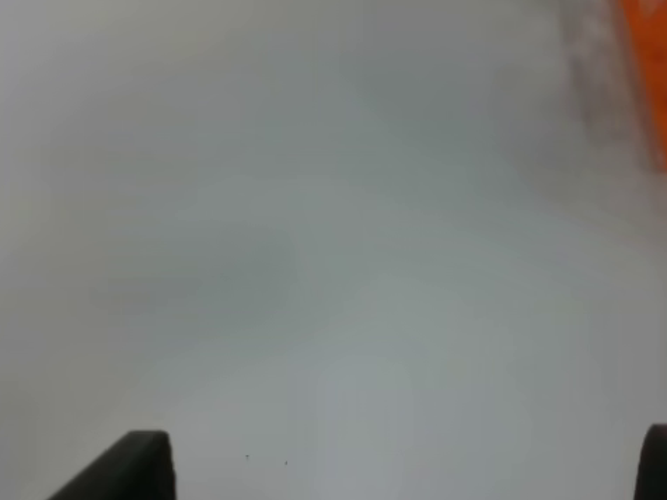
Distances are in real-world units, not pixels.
The distance from the point at (255, 322) to the point at (258, 181) is 8.3 centimetres.
From the viewpoint of this photo, the point at (210, 440) is 36.4 centimetres away.
The distance from the point at (210, 440) to the point at (210, 202) is 12.7 centimetres.
The range from the camera to the point at (255, 322) is 39.5 centimetres.
